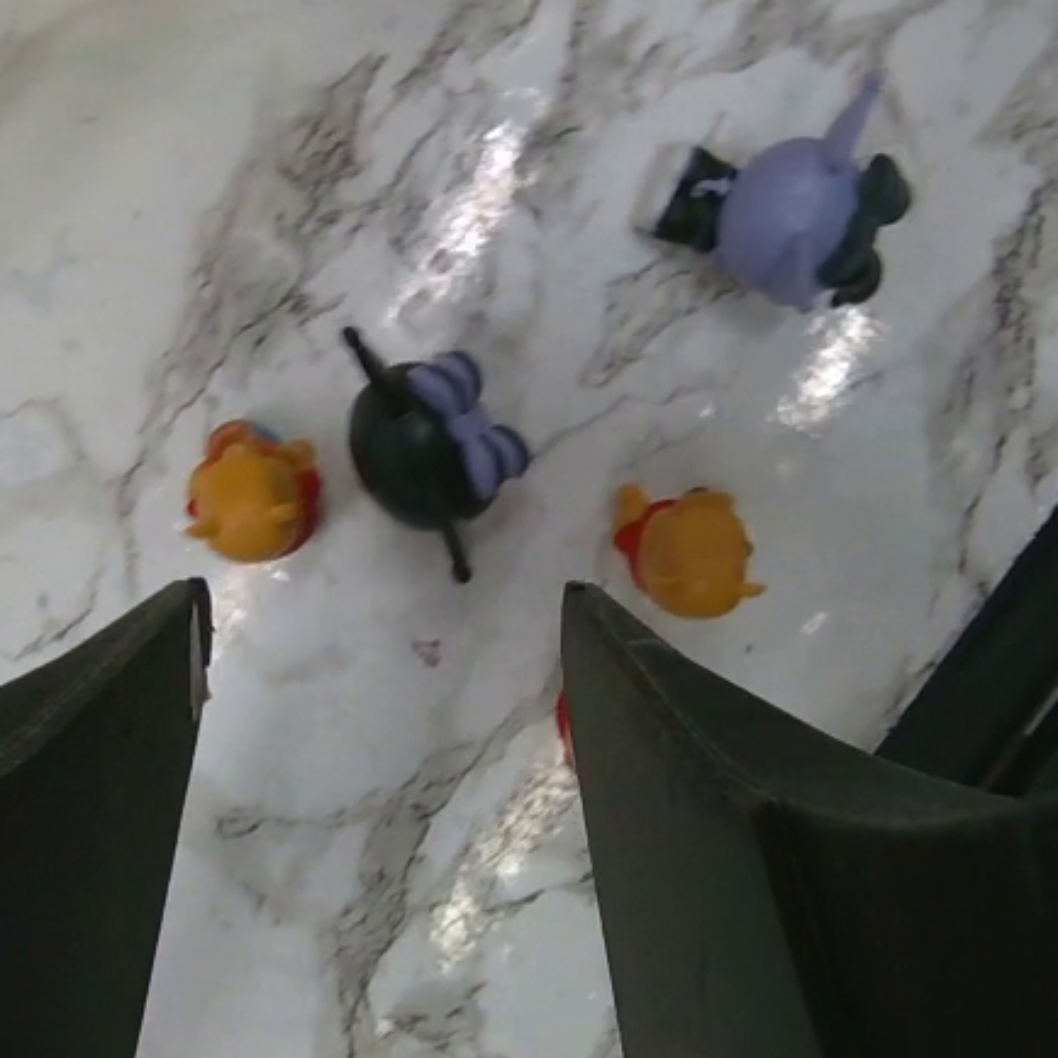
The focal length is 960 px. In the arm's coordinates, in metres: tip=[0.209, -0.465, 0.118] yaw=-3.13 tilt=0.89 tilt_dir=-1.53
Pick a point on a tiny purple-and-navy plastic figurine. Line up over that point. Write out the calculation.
Tiny purple-and-navy plastic figurine: pixel (430, 454)
Going straight down, the gripper lands at: (416, 561)
Error right in the image ≈ 0.006 m
Error up in the image ≈ 0.026 m
Image right, in the arm's axes = (cos(yaw), sin(yaw)) = (cos(-3.13), sin(-3.13)) = (-1.000, -0.012)
Image up, in the arm's axes = (-sin(yaw), cos(yaw)) = (0.012, -1.000)
Move = error right × image right + error up × image up = 0.006 × (-1.000, -0.012) + 0.026 × (0.012, -1.000) = (-0.006, -0.026) m
New position = tip + move = (0.209, -0.465) + (-0.006, -0.026) = (0.203, -0.491) m
Distance to move = √((-0.006)² + (-0.026)²) = 0.027 m
Lined up before the move (within 0.02 m)? 0.027 ≥ 0.02, so no
